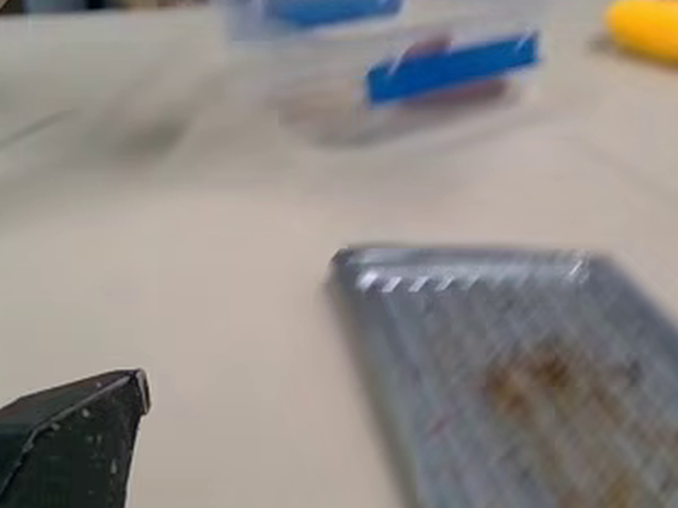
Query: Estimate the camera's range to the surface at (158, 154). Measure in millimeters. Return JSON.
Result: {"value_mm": 502}
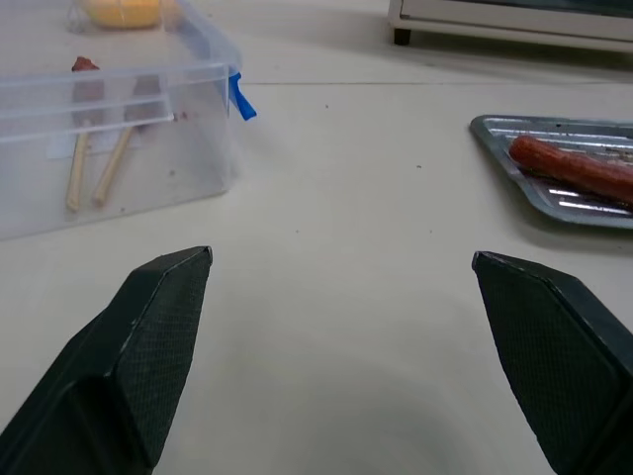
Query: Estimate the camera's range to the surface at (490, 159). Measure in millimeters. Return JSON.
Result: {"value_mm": 234}
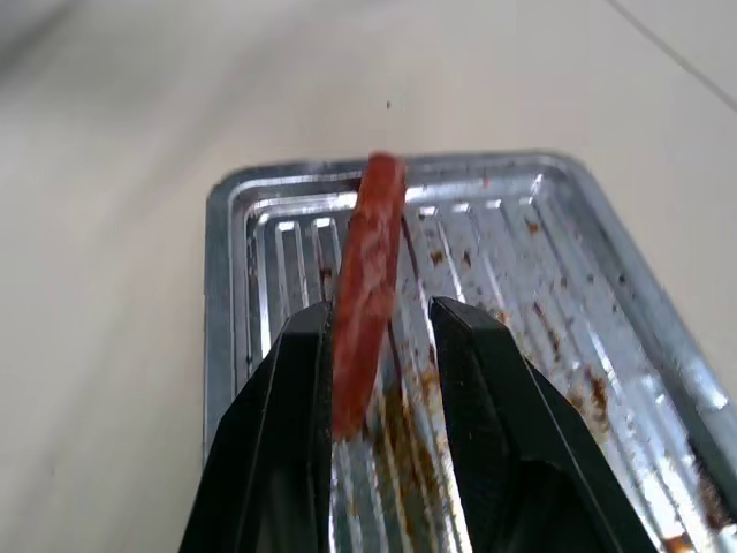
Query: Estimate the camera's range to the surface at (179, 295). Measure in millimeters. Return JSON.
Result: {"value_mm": 151}
